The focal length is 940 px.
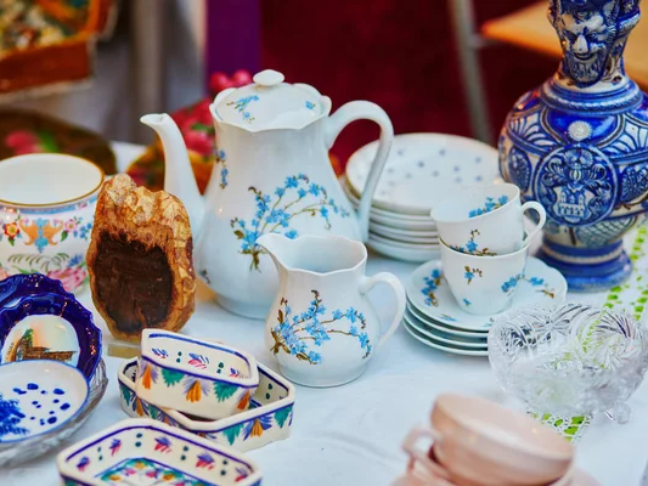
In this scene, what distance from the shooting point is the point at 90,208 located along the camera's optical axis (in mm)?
1034

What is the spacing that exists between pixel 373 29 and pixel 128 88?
24.8 inches

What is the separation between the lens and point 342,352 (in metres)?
0.89

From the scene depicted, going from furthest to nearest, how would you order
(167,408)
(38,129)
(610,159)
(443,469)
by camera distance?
(38,129) > (610,159) > (167,408) > (443,469)

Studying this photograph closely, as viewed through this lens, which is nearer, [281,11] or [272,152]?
[272,152]

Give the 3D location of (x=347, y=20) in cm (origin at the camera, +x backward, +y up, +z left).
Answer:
(-230, 55, -6)

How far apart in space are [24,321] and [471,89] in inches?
62.2

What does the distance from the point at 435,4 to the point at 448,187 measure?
124 centimetres

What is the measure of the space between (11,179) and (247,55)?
3.82ft

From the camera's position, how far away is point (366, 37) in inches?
91.8

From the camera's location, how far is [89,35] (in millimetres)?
1866

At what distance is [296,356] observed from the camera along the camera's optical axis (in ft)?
2.94

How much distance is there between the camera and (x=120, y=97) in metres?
2.33

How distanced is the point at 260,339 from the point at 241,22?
130cm

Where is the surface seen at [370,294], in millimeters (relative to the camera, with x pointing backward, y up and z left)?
(-1084, -59, -53)

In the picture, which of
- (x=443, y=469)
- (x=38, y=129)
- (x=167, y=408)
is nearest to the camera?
(x=443, y=469)

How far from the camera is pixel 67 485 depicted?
745 millimetres

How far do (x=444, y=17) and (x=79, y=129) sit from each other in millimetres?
1230

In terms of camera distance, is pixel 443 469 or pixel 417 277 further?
pixel 417 277

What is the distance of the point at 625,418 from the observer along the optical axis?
2.88ft

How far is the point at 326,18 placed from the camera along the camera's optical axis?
7.53ft

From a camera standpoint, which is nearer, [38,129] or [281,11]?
[38,129]

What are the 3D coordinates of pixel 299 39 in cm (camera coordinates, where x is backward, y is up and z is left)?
(-232, 50, 6)
